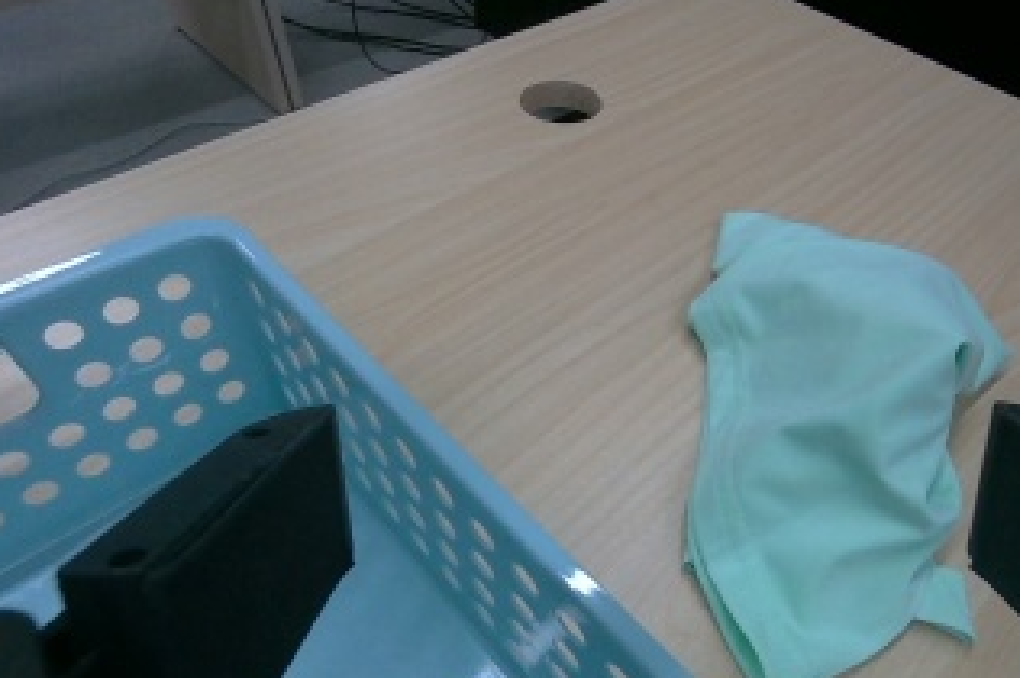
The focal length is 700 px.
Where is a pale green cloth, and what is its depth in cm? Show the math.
Location: (847, 337)
Opposite edges: (845, 671), (852, 241)
Apparent size = √((852 − 845)² + (671 − 241)²) = 430 px
True size ≈ 16.0 cm
Distance from the camera = focal length × true size ÷ apparent size = 700 × 16.0 ÷ 430 = 26.0 cm
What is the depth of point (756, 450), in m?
0.230
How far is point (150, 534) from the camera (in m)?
0.063
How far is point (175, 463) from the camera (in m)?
0.237
